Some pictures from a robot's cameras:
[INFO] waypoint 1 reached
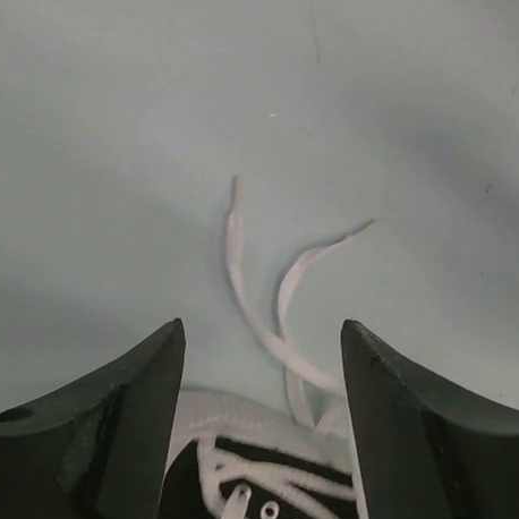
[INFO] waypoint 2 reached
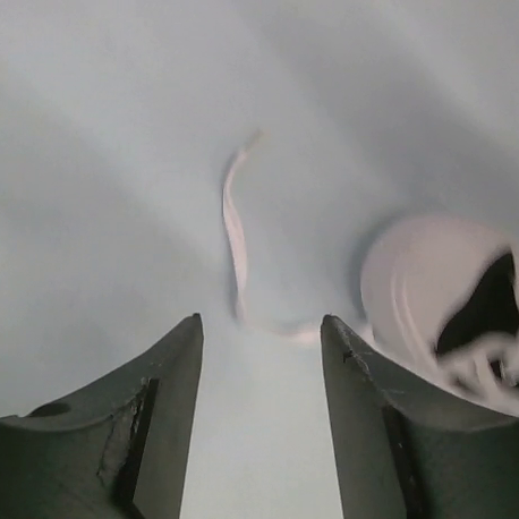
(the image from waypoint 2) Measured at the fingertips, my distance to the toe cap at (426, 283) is 11.5 centimetres.
